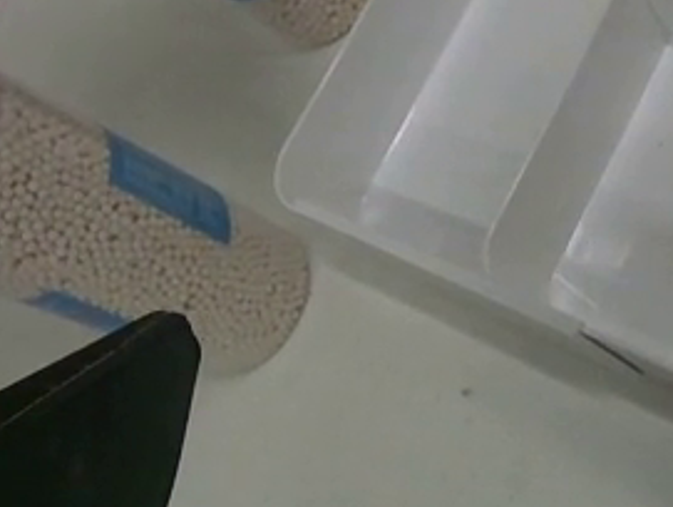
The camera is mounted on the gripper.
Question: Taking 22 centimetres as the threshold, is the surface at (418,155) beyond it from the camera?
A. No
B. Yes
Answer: B

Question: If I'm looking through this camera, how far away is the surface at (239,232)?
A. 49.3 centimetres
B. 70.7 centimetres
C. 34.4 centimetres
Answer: C

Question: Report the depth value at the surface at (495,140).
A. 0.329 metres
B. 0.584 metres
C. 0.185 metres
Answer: A

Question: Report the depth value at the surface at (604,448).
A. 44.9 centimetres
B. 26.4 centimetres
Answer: B

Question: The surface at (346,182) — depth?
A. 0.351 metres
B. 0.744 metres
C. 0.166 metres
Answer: A

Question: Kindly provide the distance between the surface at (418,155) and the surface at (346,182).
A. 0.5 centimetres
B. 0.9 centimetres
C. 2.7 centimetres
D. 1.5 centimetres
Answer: C

